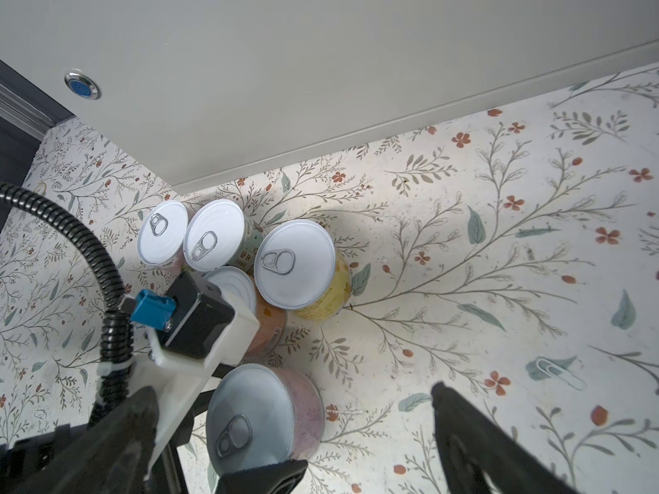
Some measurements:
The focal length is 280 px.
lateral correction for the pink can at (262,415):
left 0.023 metres
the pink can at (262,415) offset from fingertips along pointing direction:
0.068 metres
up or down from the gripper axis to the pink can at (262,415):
down
